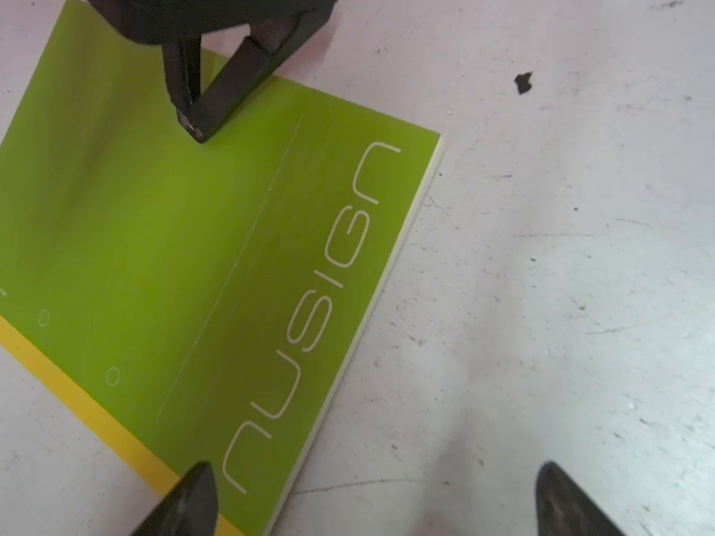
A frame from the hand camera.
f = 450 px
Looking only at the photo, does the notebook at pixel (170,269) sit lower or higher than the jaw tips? higher
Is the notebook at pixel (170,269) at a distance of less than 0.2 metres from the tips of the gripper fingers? yes
